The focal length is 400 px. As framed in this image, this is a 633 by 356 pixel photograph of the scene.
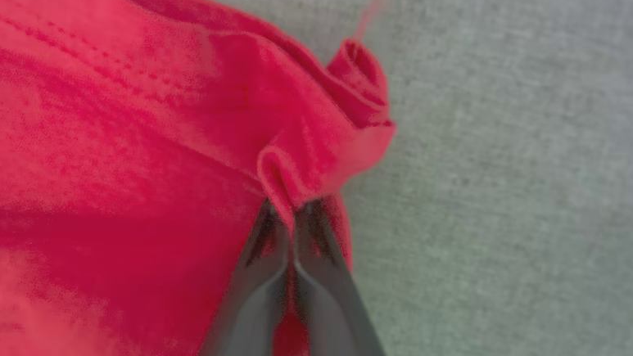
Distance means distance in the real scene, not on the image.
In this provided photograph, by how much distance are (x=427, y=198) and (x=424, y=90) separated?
27 mm

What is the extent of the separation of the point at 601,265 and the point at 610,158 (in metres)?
0.03

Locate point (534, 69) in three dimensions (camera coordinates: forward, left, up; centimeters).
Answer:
(9.9, -5.2, 2.6)

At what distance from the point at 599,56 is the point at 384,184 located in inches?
2.38

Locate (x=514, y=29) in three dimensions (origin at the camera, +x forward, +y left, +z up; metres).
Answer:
(0.097, -0.046, 0.035)

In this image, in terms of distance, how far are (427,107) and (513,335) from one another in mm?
69

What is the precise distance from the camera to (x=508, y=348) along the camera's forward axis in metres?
0.12

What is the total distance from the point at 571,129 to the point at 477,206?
3.0 cm

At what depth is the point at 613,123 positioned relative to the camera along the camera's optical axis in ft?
0.34

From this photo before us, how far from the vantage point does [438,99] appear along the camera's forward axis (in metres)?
0.10

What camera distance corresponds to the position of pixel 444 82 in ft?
0.32

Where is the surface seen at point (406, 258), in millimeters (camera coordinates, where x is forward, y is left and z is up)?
(105, -23, -21)

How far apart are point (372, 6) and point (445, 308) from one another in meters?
0.08

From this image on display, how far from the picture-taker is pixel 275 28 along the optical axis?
89mm

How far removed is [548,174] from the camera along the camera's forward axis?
0.344 feet

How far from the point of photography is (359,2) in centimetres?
9.2

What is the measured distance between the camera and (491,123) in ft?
0.33

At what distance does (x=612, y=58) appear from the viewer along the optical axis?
101 mm
